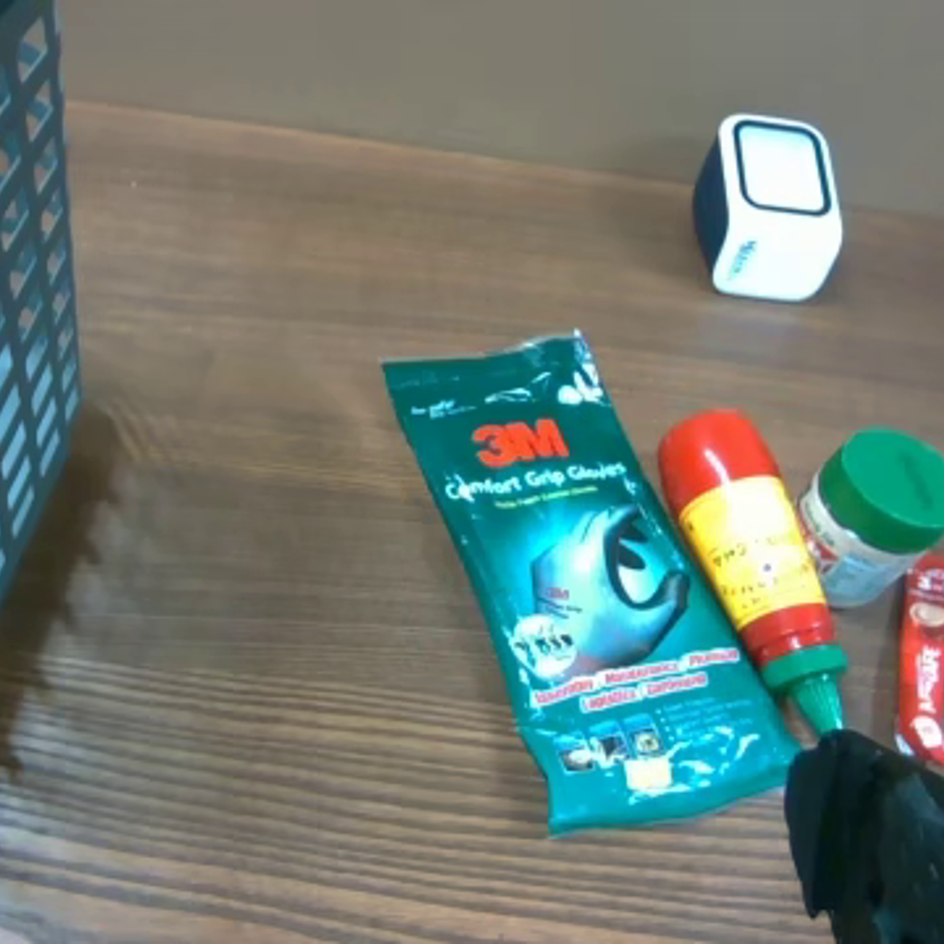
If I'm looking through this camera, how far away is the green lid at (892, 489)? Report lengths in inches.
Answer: Its depth is about 16.8 in.
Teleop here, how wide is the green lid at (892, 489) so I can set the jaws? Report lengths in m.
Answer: Around 0.063 m across.
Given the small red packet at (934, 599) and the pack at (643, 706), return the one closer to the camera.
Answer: The pack, it seems.
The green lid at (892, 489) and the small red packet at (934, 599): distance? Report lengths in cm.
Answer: Roughly 9.6 cm.
